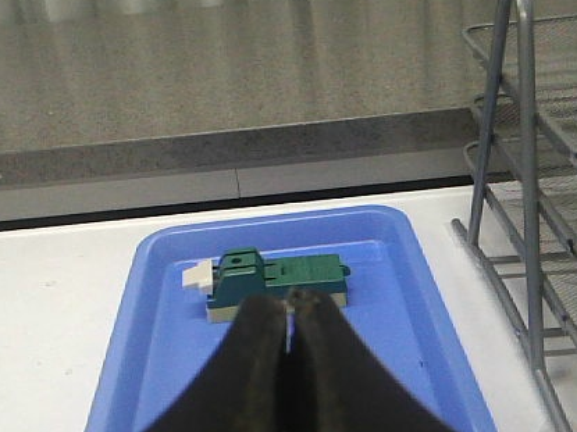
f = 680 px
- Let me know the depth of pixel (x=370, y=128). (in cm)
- It's roughly 72.2 centimeters from the lens.
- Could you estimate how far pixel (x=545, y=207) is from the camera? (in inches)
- Approximately 17.8 inches.
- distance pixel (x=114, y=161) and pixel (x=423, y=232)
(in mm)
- It comes to 336 millimeters.
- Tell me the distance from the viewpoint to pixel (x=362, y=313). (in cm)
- I'd estimate 58.1 centimeters.
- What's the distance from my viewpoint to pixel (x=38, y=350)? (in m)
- Somewhere near 0.589 meters.
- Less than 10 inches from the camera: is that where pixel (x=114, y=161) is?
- no
